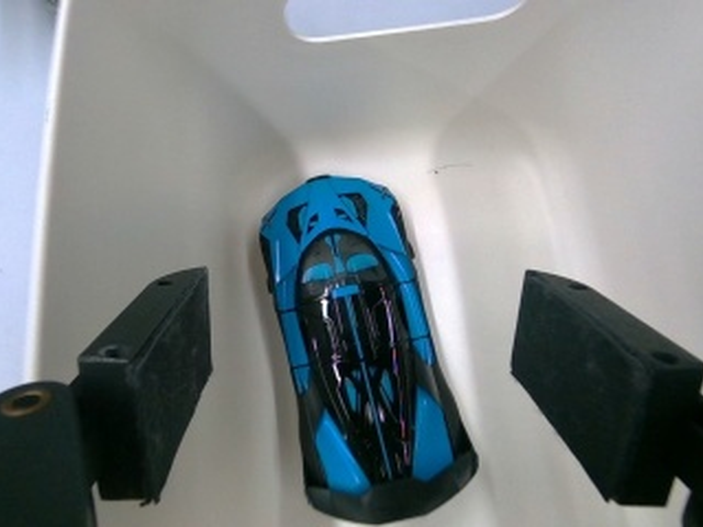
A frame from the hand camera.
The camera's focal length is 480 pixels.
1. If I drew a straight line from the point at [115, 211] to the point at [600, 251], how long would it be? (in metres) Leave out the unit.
0.205
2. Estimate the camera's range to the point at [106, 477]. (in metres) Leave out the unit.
0.066
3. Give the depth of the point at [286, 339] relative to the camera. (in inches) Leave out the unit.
8.3
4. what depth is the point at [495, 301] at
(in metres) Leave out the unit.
0.235
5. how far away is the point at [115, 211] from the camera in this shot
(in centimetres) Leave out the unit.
12.3
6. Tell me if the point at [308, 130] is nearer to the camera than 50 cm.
yes
